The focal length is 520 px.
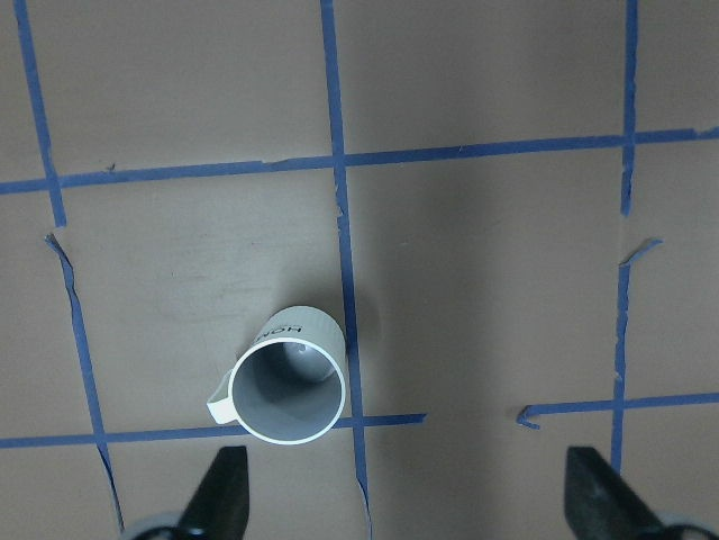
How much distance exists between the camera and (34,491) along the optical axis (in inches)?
19.53

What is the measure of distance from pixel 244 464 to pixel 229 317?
1.089ft

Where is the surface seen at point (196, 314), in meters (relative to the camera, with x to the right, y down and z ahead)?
(-0.146, 0.037, 0.459)

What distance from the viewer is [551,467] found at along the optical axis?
1.618ft

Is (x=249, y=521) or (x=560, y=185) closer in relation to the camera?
(x=560, y=185)

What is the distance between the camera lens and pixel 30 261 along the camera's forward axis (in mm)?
447

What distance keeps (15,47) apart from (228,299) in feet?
0.855

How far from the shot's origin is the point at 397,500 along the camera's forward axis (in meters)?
0.500

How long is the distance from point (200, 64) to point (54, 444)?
37.0 centimetres

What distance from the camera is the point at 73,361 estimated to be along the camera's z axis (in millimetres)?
468

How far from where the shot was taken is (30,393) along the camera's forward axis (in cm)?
47.4

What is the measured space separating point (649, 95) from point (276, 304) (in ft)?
1.163

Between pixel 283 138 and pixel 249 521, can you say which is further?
pixel 249 521

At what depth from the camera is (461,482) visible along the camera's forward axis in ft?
1.627

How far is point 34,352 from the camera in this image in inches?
18.32

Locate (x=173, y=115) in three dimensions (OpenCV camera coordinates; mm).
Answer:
(-153, -127, 422)

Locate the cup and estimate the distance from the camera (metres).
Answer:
[287,381], 0.467 metres

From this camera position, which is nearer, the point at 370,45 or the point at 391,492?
the point at 370,45
